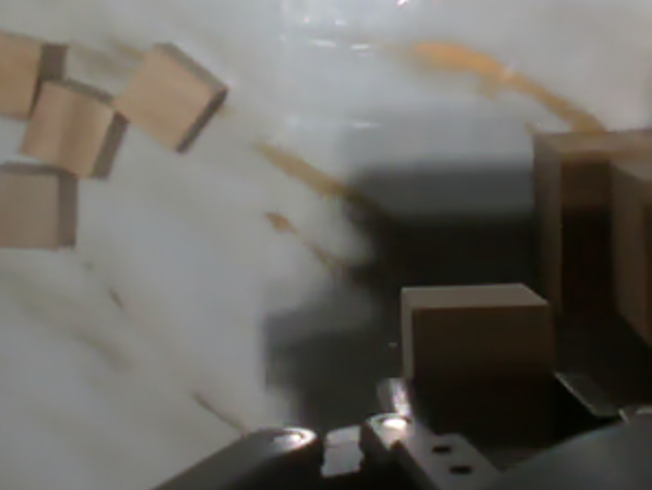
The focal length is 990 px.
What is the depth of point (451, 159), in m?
0.401
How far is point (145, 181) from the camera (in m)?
0.408
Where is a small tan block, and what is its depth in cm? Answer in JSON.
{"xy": [172, 99], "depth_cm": 37.4}
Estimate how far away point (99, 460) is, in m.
0.425
